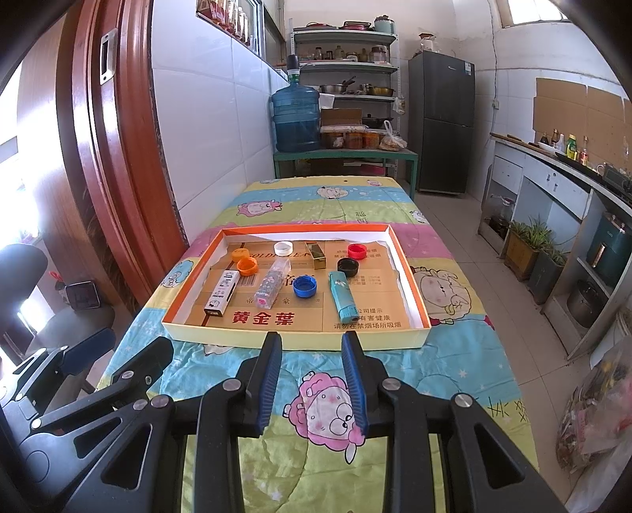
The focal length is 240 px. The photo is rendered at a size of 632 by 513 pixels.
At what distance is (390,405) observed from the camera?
0.229ft

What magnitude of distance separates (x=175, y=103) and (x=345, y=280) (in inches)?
18.59

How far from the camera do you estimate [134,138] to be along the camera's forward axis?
0.848 feet

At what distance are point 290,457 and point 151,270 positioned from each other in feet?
1.32

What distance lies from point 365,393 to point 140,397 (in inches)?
4.21

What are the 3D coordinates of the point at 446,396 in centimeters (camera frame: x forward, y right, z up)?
(19.0, 13.0, -11.8)

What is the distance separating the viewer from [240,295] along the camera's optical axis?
317 millimetres

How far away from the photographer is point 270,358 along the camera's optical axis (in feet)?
0.32

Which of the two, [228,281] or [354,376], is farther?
[228,281]

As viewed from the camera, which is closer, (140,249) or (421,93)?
(140,249)

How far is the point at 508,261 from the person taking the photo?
1125 mm

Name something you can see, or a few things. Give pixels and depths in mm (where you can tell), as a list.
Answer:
- shallow orange-rimmed tray (408, 278): 297 mm
- white lighter (222, 291): 308 mm
- clear box (271, 283)
- teal lighter (343, 296): 289 mm
- cartoon-print cloth (454, 355): 225 mm
- gold box (317, 253): 353 mm

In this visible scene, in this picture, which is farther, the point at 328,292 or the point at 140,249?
the point at 140,249

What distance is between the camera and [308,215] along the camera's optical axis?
514 millimetres

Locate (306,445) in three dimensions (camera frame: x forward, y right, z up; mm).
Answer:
(168, -6, -143)

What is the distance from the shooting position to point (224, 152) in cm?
59.6

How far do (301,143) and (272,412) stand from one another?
1.33 meters

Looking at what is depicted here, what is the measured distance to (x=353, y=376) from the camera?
3.37 inches
